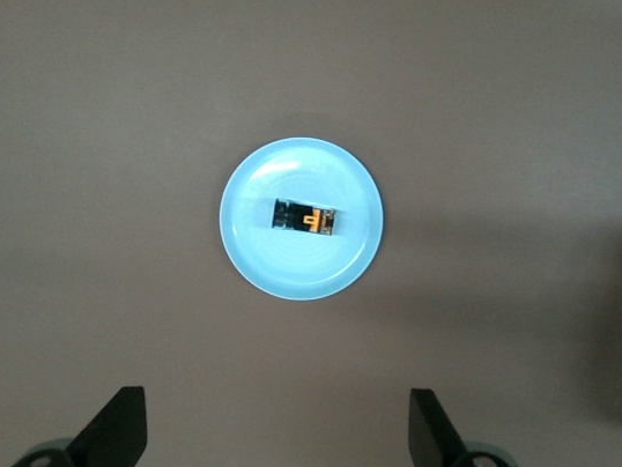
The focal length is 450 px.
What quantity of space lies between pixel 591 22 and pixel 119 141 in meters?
0.545

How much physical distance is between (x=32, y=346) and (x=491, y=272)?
0.579 m

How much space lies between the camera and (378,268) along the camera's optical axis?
53.2cm

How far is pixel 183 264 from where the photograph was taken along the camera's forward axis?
541mm

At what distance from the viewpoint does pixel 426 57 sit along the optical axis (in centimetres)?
50.2

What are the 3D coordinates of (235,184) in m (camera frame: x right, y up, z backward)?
(-0.087, 0.056, -0.517)

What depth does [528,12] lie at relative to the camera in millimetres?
492

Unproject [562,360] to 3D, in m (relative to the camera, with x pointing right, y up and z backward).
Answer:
(0.302, -0.152, -0.535)

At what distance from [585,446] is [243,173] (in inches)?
20.99

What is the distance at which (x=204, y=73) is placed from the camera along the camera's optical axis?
0.515 metres

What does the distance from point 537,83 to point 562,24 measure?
66mm

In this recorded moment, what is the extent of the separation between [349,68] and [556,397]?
0.463 m

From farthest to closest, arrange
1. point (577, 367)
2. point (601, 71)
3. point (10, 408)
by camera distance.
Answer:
1. point (10, 408)
2. point (577, 367)
3. point (601, 71)

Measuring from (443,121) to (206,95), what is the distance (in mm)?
272

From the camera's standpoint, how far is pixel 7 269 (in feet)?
1.811

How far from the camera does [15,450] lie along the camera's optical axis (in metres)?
0.580

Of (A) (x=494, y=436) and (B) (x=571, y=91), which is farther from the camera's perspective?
(A) (x=494, y=436)

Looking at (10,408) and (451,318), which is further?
(10,408)

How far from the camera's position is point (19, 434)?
577 mm

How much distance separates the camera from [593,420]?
541mm

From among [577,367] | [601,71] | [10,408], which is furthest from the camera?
[10,408]

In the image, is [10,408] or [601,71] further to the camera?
[10,408]

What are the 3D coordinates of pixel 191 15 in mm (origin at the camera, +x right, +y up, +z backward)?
(-136, 246, -508)
